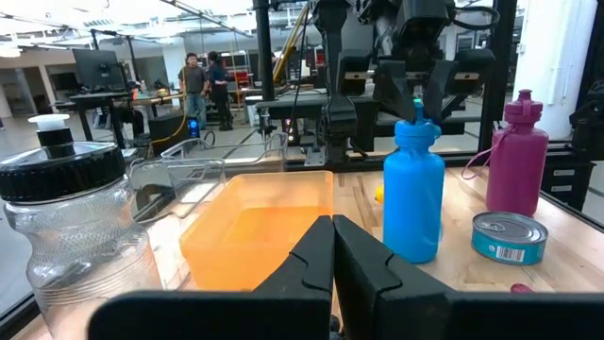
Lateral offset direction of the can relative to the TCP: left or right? right
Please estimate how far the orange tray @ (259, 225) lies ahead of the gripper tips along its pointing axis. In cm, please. 37
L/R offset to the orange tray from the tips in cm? 9 left
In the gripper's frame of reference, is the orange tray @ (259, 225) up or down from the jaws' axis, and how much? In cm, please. 21 down
